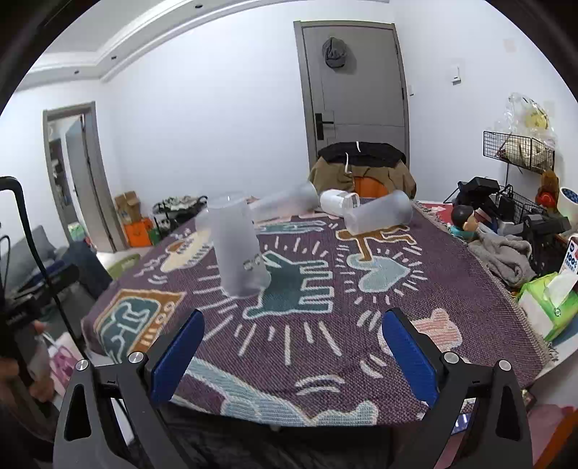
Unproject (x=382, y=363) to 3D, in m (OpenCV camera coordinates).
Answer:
(0.101, 0.129, 0.211)

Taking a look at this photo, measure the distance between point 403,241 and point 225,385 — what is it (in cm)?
42.0

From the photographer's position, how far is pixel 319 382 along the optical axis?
201 millimetres

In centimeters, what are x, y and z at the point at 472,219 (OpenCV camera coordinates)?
(39.0, -6.3, 36.5)

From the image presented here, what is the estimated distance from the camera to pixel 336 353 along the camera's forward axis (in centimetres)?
23.4

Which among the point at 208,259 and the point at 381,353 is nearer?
the point at 381,353

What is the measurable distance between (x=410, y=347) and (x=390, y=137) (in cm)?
195.9

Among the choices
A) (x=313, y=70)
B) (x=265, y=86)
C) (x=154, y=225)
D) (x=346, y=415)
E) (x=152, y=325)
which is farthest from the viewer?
(x=154, y=225)

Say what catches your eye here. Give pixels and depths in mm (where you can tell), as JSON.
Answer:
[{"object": "white jar", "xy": [337, 203], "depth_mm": 545}, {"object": "grey cloth", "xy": [506, 252]}, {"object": "tissue pack", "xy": [549, 307]}]

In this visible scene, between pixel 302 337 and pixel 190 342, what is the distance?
7.60 inches

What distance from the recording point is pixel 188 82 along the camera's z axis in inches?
59.08

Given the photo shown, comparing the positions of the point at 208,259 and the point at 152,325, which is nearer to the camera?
the point at 152,325

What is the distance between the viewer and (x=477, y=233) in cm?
38.8

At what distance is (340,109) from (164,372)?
1940 mm

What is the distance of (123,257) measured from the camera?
2206 mm

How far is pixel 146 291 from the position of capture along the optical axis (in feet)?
1.193

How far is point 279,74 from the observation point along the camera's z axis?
1.444 metres

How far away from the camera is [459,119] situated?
76.8cm
